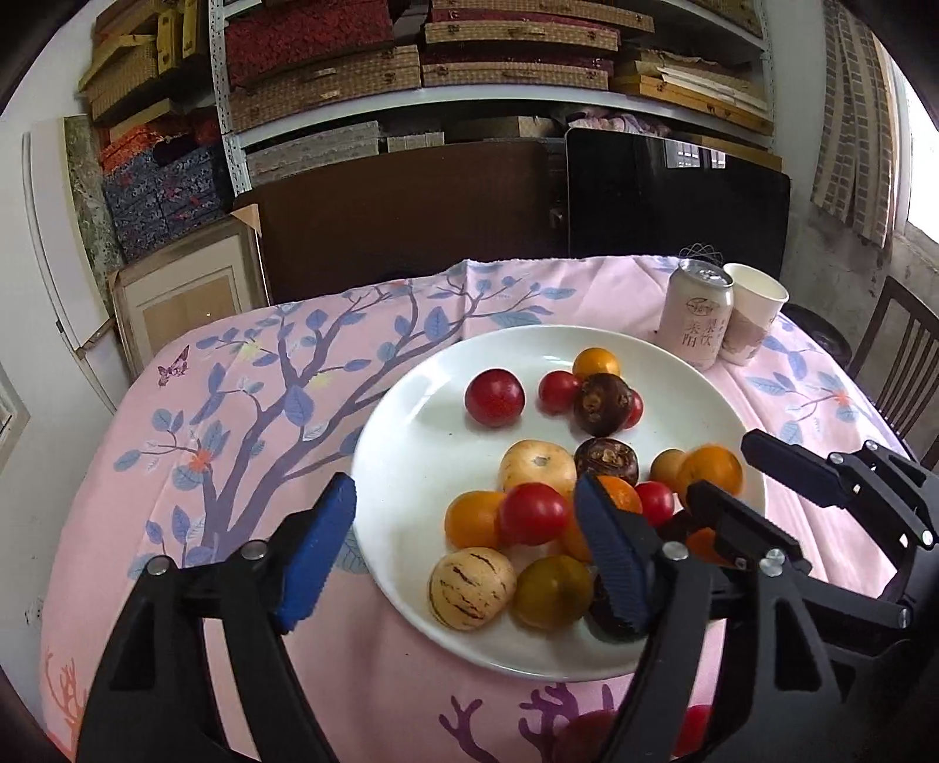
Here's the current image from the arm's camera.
Let's figure out how wide the small red tomato at x=493, y=401 is. -> about 3.9 centimetres
Based on this photo, what's the distance between the small red tomato at x=493, y=401 and the small orange at x=591, y=361? -> about 7.7 centimetres
What's the z-distance of the white plate at x=422, y=451 from the camera? -> about 23.6 centimetres
